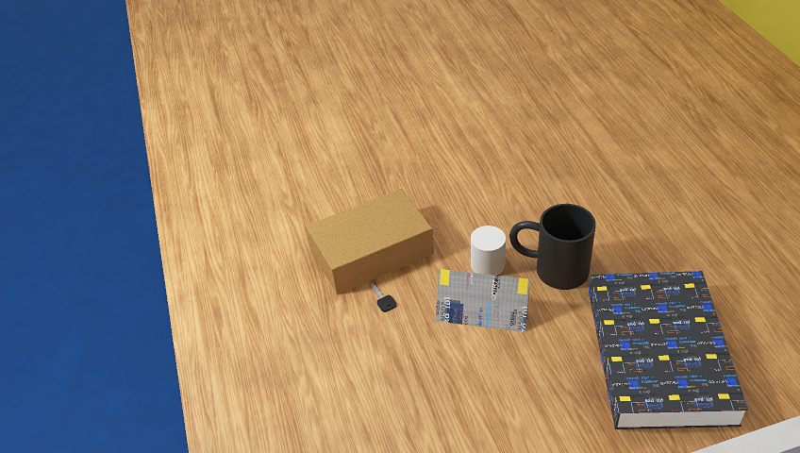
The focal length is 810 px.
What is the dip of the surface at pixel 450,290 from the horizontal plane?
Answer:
Approx. 58°.
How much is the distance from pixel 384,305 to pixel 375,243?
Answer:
Approx. 79 millimetres.
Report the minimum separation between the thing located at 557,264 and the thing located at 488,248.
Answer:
Approx. 6 millimetres.
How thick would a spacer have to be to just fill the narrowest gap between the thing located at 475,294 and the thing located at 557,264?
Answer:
Approx. 47 millimetres.
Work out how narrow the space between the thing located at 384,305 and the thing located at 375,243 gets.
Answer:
Approx. 7 millimetres.
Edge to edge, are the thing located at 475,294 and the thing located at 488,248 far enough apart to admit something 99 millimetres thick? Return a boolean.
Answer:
False
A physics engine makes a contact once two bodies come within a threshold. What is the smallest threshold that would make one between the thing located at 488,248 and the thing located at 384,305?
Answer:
Approx. 110 millimetres.
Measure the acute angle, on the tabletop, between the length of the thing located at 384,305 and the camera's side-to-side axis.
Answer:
Approx. 60°.
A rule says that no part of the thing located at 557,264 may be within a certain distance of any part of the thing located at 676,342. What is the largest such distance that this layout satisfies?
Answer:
Approx. 13 millimetres.
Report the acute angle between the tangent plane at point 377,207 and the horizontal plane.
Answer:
Approx. 0°.
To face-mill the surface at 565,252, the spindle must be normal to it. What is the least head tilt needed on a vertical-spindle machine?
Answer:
Approx. 90°.
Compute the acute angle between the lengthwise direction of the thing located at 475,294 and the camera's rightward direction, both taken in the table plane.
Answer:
Approx. 12°.
